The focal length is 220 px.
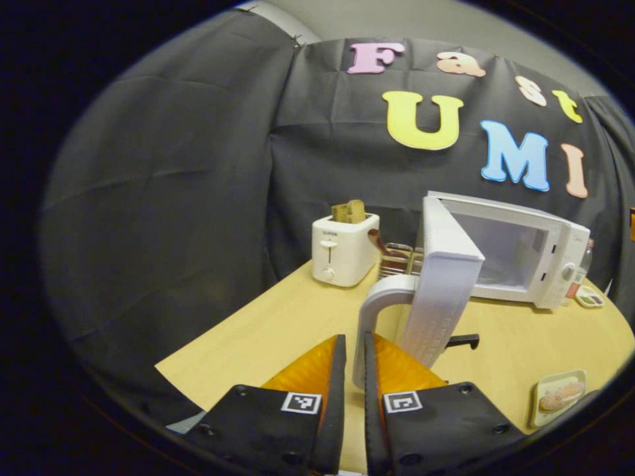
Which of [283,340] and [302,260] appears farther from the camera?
[302,260]

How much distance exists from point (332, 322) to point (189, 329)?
0.604m

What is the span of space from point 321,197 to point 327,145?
26.9 centimetres

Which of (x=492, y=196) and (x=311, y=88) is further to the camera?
(x=311, y=88)

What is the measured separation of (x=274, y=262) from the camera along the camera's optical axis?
1.093m

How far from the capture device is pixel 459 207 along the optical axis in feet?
1.213

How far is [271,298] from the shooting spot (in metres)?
0.489

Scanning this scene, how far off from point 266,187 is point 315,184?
0.234 meters

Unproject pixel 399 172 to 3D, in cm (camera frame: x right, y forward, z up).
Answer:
(33.5, 79.7, 31.8)

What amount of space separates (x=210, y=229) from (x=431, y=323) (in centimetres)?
78.3

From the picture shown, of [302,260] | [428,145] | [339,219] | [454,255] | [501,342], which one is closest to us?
[454,255]

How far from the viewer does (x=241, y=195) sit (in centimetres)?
83.3

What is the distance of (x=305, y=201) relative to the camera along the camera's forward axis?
0.965 m

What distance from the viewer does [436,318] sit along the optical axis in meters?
0.099

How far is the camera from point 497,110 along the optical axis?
49.4 centimetres

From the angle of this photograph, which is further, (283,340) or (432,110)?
(432,110)

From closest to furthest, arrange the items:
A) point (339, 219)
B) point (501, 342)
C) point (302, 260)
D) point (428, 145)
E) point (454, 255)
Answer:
1. point (454, 255)
2. point (501, 342)
3. point (339, 219)
4. point (428, 145)
5. point (302, 260)

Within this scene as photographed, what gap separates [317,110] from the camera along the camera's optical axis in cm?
82.4

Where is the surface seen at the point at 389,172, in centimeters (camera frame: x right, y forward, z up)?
(29.2, 81.2, 31.9)

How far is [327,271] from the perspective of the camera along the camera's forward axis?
54.3cm

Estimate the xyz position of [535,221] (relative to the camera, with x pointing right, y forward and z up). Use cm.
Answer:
(45.8, 26.7, 4.6)

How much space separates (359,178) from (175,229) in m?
0.751

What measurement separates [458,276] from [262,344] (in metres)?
0.359
